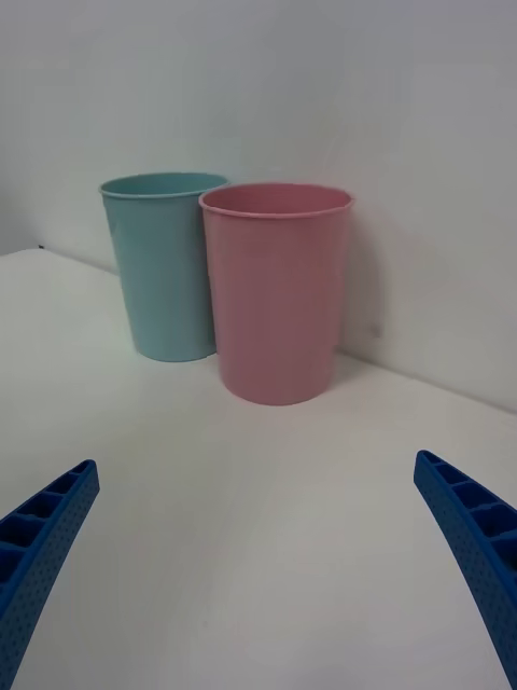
### What is the distance between the camera and the surface at x=95, y=174? In cm, please. Format: JSON
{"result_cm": 77.7}

### Is a pink bin in the frame? Format: JSON
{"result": true}

### distance camera the surface at x=377, y=298
In cm, please. Format: JSON
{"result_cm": 53.3}

